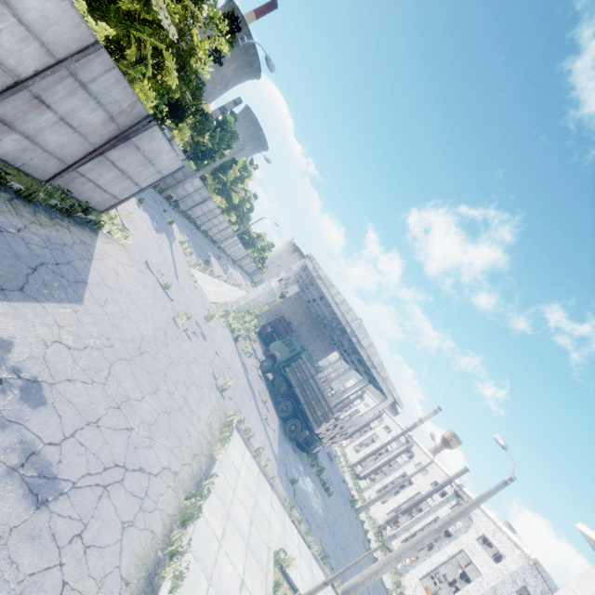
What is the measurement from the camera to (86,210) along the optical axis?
979 cm

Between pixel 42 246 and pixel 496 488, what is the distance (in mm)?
18561

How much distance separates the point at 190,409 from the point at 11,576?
6.05 m

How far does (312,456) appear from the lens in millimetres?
22391

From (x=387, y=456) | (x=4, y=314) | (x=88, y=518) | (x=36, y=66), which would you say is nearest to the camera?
(x=88, y=518)

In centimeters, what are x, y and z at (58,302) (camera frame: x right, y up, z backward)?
(-526, -11, -653)

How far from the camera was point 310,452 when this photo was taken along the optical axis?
19906 mm

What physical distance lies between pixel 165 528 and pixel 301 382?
51.8 feet

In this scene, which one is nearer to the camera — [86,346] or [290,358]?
[86,346]

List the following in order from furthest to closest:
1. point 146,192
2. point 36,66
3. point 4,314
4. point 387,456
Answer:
point 387,456 → point 146,192 → point 36,66 → point 4,314

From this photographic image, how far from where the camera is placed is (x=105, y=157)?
9250mm

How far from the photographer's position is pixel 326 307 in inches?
1217

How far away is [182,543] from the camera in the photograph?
557cm

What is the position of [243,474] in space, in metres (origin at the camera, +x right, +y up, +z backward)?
(-1.88, -6.11, -10.27)

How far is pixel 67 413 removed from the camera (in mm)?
5180

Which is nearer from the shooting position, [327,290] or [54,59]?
[54,59]

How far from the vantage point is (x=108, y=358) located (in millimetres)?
7051

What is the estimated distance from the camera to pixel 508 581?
979 inches

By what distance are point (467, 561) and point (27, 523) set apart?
6253cm

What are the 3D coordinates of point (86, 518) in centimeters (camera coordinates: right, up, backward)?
(-316, -332, -447)

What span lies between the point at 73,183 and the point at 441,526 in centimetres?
1921

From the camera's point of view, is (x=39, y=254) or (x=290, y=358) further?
(x=290, y=358)

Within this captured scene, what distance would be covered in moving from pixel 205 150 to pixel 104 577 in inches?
1274
